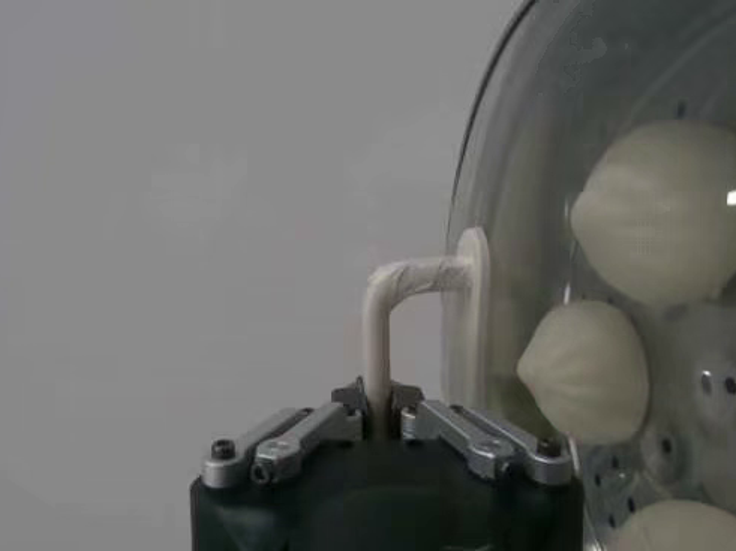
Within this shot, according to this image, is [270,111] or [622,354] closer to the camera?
[622,354]

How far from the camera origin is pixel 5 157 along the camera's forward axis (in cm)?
49.6

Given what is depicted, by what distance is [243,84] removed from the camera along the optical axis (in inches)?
21.27

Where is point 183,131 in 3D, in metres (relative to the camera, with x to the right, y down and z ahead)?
(-0.200, -0.156, 0.527)

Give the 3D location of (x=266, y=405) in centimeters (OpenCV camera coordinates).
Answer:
(-10.5, 13.3, 50.1)

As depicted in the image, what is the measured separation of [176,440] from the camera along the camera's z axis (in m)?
0.499

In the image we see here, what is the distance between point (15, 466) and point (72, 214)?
26.7 cm

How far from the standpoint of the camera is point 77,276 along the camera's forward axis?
0.501m

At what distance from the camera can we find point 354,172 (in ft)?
1.782

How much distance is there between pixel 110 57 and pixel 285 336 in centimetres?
34.9

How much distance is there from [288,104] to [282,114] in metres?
0.013

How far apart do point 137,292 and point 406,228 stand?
29.4 cm

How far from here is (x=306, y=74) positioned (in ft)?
1.796

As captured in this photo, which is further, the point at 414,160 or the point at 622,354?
the point at 414,160

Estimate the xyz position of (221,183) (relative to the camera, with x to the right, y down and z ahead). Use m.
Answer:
(-0.159, -0.099, 0.527)

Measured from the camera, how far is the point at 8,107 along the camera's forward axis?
49.9 centimetres

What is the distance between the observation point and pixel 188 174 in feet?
1.714

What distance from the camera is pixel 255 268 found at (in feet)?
1.705

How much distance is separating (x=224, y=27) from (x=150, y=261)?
268mm

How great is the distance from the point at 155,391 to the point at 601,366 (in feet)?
1.404
